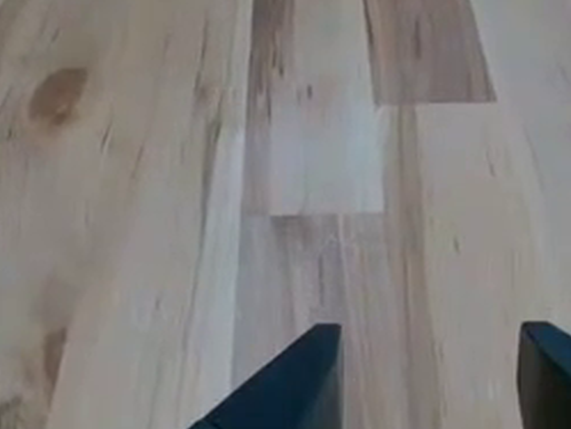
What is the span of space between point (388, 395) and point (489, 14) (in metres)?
0.171

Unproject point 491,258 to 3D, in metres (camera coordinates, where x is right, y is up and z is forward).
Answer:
(0.060, -0.013, 0.210)

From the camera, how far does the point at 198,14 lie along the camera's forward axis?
0.961ft

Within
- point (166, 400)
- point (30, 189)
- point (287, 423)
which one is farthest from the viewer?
point (30, 189)

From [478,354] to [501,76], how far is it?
11.6 centimetres

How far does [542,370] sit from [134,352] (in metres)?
0.129

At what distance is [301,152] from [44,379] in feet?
0.336

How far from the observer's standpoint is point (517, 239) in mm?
214

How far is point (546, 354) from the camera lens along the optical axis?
89 millimetres

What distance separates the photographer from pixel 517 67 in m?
0.266

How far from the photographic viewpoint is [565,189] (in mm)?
226

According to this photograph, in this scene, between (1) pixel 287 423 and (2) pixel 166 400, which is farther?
(2) pixel 166 400

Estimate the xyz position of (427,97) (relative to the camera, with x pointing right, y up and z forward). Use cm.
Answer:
(5.0, 4.1, 25.7)

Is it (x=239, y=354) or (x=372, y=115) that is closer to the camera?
(x=239, y=354)

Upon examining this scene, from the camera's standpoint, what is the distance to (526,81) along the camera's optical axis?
261 mm

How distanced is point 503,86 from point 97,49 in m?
0.147

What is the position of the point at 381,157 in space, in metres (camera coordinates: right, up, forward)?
(0.032, 0.018, 0.239)

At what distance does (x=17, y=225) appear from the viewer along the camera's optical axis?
0.740ft

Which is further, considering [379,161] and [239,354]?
[379,161]

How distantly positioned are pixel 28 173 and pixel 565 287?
165mm

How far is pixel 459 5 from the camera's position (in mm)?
292

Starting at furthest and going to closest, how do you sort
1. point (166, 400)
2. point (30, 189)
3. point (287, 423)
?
point (30, 189) → point (166, 400) → point (287, 423)

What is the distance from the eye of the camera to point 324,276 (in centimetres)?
20.8
